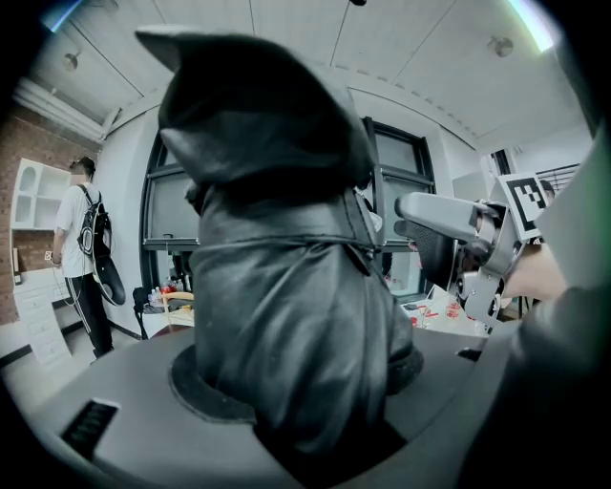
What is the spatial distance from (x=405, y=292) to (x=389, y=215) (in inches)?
43.11

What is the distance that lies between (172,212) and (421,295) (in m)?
3.02

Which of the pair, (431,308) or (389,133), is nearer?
(431,308)

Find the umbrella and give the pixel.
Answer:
(285, 286)

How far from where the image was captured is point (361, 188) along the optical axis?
1340mm

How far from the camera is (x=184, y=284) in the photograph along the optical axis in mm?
1503

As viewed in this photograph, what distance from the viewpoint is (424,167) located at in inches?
54.52

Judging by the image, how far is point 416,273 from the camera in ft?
5.28

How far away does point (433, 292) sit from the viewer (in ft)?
4.24

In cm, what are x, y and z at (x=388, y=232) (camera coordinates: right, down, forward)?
(86.2, -12.1, 134.1)

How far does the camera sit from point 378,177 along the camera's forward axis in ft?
4.13

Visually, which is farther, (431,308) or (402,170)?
(402,170)

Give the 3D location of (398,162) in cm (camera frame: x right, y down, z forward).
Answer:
(113.9, -97.9, 140.5)

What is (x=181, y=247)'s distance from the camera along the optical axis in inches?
46.39

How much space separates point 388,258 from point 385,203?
66.8 cm

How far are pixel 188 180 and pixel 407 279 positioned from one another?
2800 mm

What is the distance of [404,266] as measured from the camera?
5.283 ft
